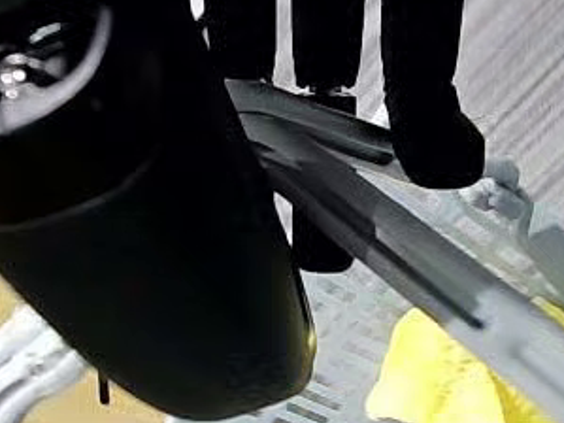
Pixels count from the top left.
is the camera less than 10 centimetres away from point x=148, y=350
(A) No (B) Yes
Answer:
B
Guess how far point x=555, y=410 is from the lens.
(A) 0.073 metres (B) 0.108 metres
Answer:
B
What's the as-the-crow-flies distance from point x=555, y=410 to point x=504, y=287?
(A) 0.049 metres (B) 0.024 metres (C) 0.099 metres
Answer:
B
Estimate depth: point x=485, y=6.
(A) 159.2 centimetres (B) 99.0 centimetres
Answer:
B
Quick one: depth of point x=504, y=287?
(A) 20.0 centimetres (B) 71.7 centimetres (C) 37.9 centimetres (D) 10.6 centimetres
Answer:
D
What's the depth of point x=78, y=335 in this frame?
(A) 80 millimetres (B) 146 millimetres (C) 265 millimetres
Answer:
A
